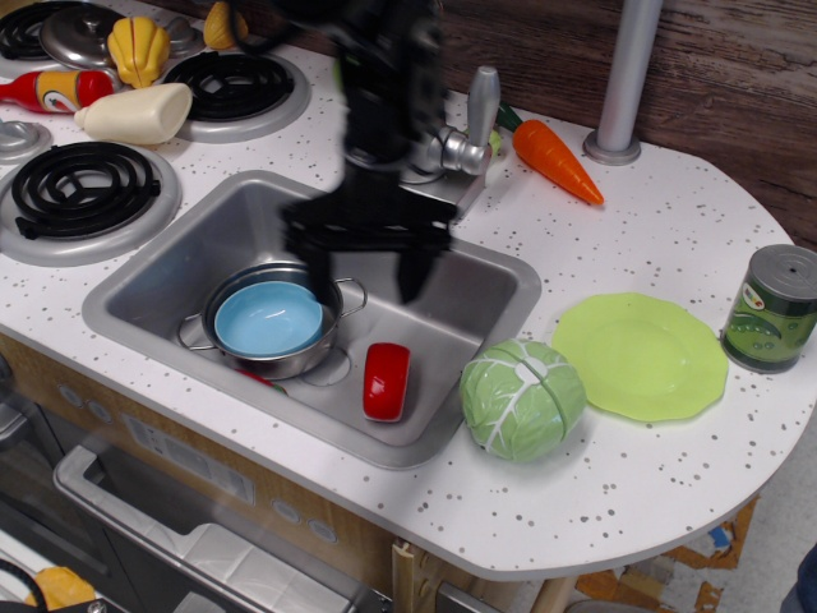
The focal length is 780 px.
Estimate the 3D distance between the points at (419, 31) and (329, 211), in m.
0.124
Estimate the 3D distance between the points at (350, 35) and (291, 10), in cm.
3.5
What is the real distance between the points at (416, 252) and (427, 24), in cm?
13.9
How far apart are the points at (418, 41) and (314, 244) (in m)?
0.136
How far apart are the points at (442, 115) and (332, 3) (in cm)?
13.7
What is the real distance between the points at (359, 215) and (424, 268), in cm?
5.6
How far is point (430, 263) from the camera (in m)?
0.458
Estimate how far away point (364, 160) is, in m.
0.396
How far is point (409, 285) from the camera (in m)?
0.470
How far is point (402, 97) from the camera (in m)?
0.379
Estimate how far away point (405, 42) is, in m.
0.339
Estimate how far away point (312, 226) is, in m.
0.441
